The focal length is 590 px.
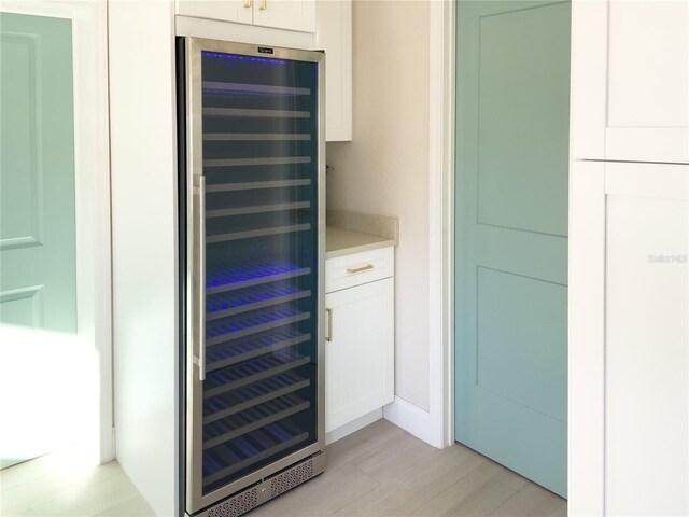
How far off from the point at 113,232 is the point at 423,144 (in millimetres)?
1431

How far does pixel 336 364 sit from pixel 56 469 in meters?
1.31

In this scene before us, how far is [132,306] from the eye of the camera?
2391mm

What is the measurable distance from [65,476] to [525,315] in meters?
2.09

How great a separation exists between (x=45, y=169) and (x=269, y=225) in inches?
40.0

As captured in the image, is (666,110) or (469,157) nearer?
(666,110)

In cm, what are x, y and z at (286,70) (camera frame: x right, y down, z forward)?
(-22, -71, 224)

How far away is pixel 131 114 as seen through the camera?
227cm

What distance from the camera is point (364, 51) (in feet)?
9.73

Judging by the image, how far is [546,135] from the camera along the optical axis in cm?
231

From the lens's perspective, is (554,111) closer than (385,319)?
Yes

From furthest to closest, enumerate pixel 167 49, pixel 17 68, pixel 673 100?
pixel 17 68
pixel 167 49
pixel 673 100

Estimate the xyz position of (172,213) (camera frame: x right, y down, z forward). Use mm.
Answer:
(-589, -153, 2023)

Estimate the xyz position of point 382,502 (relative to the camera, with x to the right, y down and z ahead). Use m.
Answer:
(0.16, 0.99, 2.40)

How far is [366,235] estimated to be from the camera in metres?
3.03

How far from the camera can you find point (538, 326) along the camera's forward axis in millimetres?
2432

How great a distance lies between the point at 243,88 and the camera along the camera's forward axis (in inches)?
83.4

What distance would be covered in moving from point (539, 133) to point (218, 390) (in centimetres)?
160

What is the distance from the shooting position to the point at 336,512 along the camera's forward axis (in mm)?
2336

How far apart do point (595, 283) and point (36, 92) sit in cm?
230

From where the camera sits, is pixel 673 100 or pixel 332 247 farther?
pixel 332 247

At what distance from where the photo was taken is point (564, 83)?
2.21m

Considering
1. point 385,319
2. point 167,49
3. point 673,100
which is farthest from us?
point 385,319
